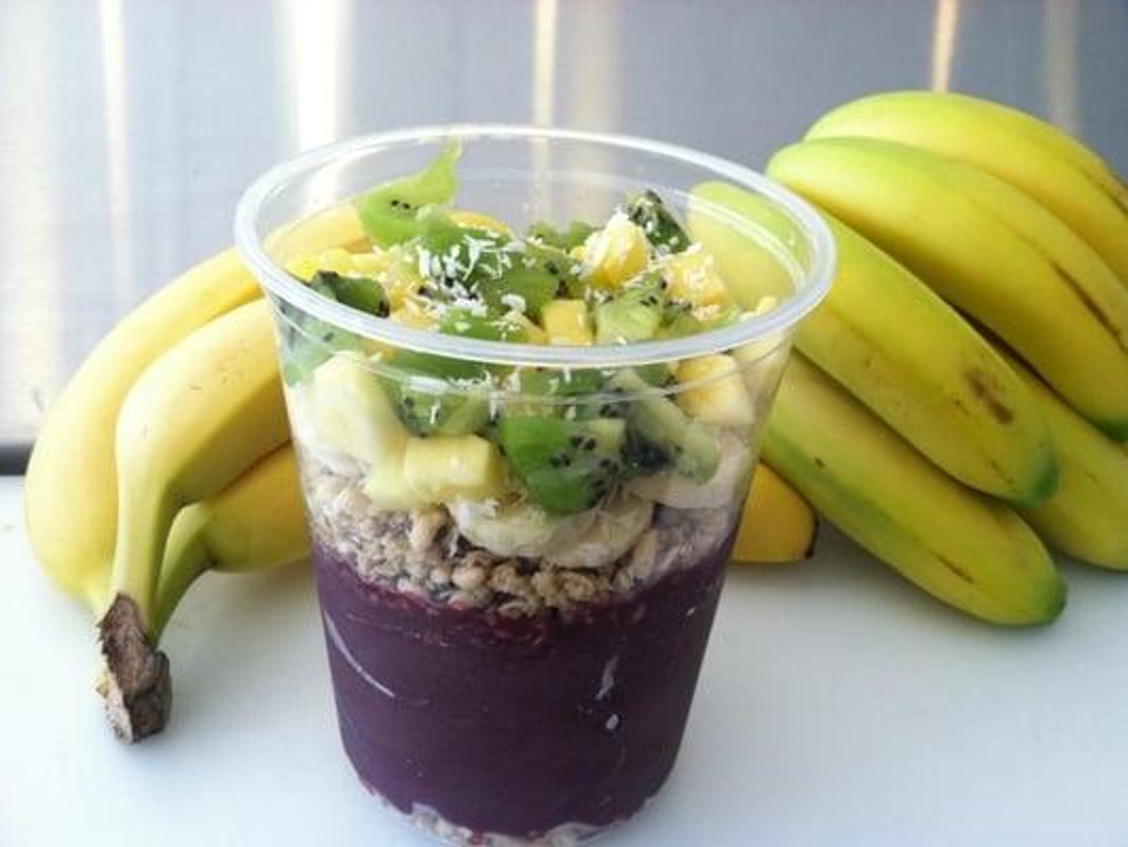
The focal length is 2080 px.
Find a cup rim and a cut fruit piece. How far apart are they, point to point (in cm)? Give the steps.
Cup rim: at (536, 352), depth: about 32.6 cm
Cut fruit piece: at (517, 528), depth: about 34.3 cm
Offset across the image: about 2.9 cm
Depth offset = 34.3 - 32.6 = 1.7 cm
Distance = sqrt(offset across the image^2 + depth offset^2) = sqrt(2.9^2 + 1.7^2) = 3.4 cm
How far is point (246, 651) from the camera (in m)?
0.436
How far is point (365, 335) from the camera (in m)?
0.335
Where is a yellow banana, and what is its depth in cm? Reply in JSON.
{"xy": [176, 471], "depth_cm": 41.1}
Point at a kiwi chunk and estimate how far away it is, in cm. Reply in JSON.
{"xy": [564, 460], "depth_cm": 33.7}
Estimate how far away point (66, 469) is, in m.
0.438
